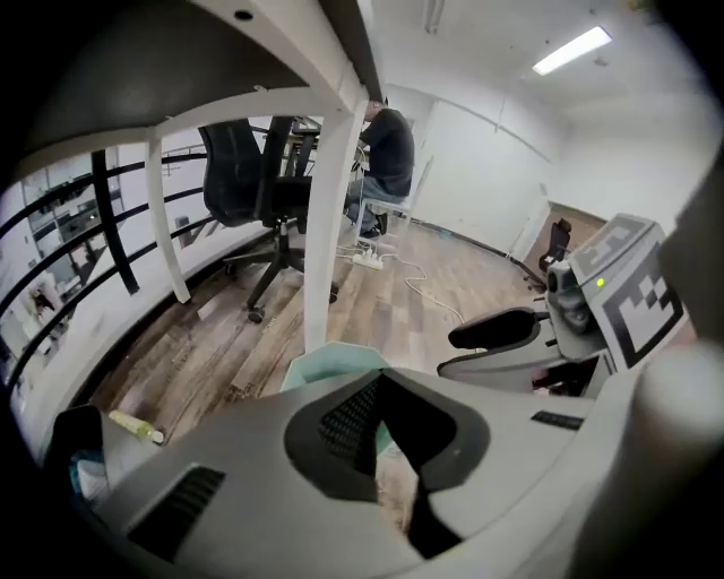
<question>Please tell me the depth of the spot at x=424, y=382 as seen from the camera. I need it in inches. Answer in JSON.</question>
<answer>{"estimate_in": 3}</answer>
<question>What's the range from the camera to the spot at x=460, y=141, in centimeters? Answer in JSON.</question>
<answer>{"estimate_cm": 205}</answer>
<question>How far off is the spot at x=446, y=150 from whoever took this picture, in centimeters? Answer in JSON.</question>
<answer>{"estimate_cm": 218}</answer>
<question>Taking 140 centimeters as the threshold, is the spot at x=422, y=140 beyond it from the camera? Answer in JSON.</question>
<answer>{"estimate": true}</answer>
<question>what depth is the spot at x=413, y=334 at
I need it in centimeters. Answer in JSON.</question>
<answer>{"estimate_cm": 78}</answer>
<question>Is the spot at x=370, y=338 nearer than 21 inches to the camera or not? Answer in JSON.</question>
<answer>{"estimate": false}</answer>
